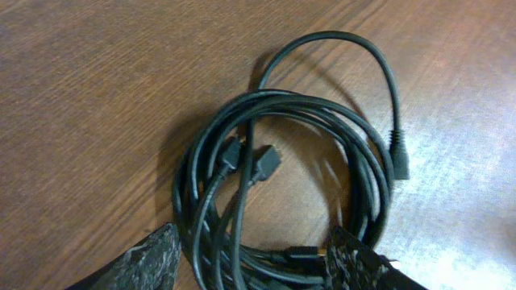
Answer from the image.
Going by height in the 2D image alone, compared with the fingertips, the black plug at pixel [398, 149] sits higher.
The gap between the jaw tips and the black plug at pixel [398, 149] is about 0.161 m.
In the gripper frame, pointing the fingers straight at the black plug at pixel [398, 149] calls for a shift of 0.111 m to the right and 0.021 m down.
